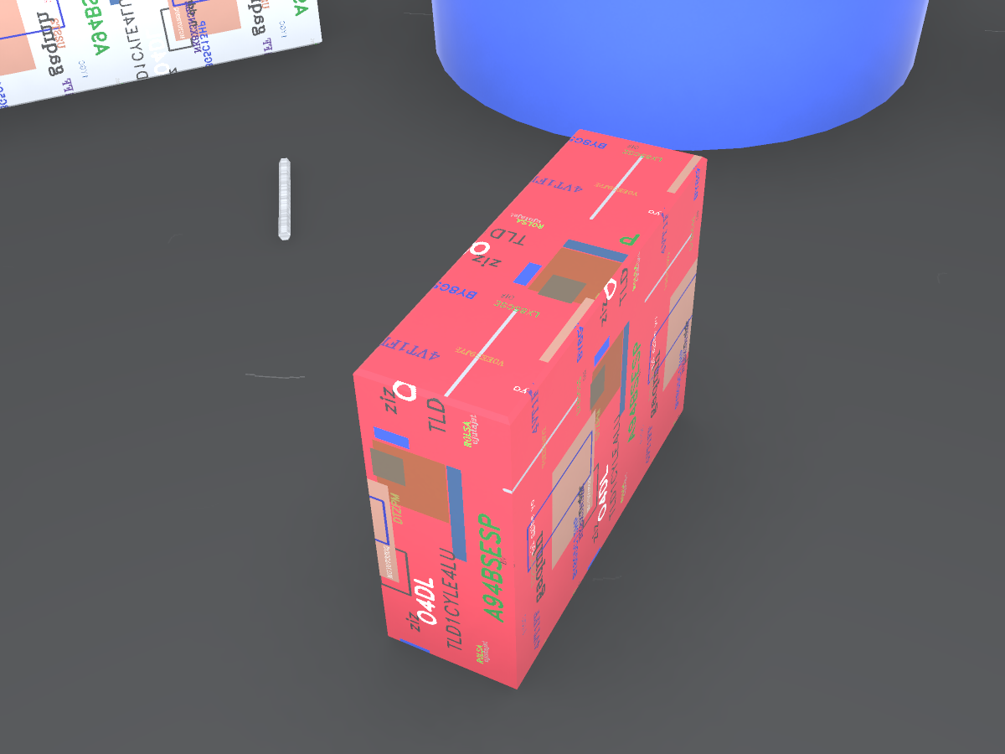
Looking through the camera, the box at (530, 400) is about 18 cm away.
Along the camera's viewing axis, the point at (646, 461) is 26 cm out.
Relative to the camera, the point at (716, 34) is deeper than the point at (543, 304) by 14 cm.
